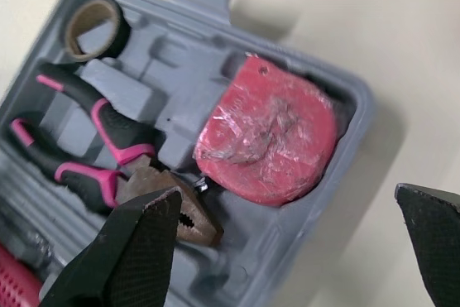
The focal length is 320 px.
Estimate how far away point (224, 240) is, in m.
0.139
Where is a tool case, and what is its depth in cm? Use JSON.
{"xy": [261, 277], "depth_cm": 12.5}
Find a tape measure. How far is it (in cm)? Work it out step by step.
Position in the image: (267, 130)
Edge pixels: (238, 195), (302, 79)
Apparent size = sqrt((302 - 238)^2 + (195 - 79)^2) = 132 px
Physical size: about 5.3 cm
Distance from the camera = focal length * physical size / apparent size = 320 * 5.3 / 132 = 12.8 cm
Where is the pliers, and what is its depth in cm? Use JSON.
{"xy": [109, 126], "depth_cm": 16.6}
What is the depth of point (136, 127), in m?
0.163
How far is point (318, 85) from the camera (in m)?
0.133
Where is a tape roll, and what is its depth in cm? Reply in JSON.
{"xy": [91, 28], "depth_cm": 19.7}
